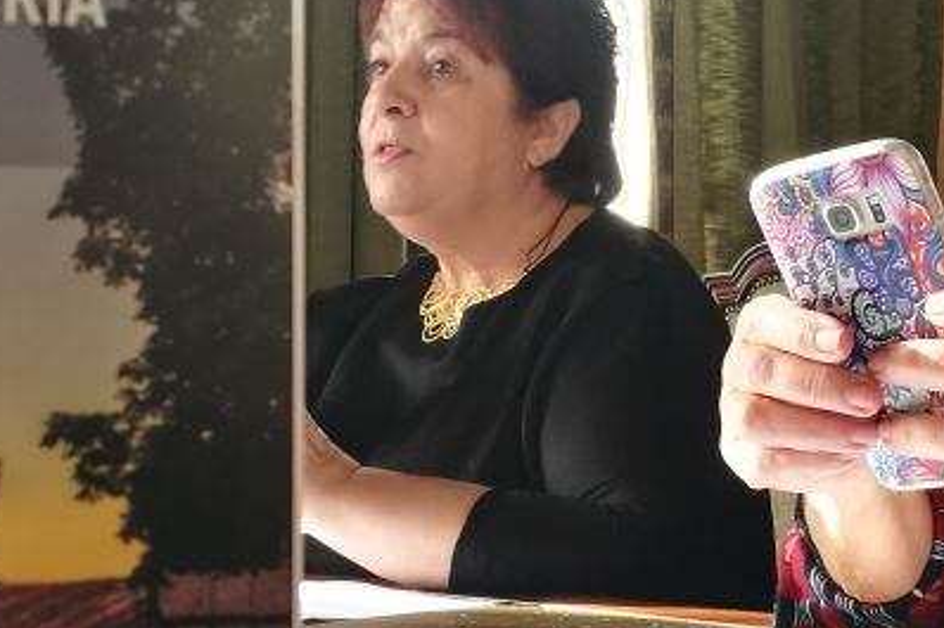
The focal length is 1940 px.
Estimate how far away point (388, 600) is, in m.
1.38
